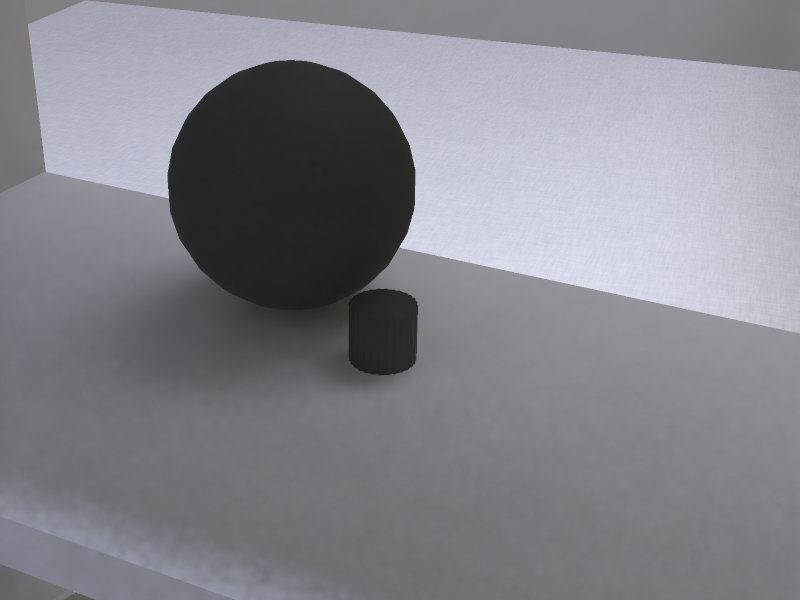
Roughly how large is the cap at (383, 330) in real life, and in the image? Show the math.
True size ≈ 2.2 cm
Opposite edges: (383, 289), (383, 374)
Size in pixels = 374 − 289 = 85 px
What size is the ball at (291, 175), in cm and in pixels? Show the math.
True size ≈ 6.4 cm
Opposite edges: (291, 60), (291, 309)
Size in pixels = 309 − 60 = 249 px
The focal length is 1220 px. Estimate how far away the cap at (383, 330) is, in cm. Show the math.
Distance from the camera = focal length × true size / size in pixels = 1220 × 2.2 / 85 = 31.6 cm
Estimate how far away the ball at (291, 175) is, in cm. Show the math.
Distance from the camera = focal length × true size / size in pixels = 1220 × 6.4 / 249 = 31.4 cm
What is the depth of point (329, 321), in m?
0.332
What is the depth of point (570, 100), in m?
1.278
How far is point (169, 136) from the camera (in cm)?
115.8
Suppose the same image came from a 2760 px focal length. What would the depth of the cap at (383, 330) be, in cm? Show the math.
Distance from the camera = focal length × true size / size in pixels = 2760 × 2.2 / 85 = 71.4 cm
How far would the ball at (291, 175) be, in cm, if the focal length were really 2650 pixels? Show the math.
Distance from the camera = focal length × true size / size in pixels = 2650 × 6.4 / 249 = 68.1 cm
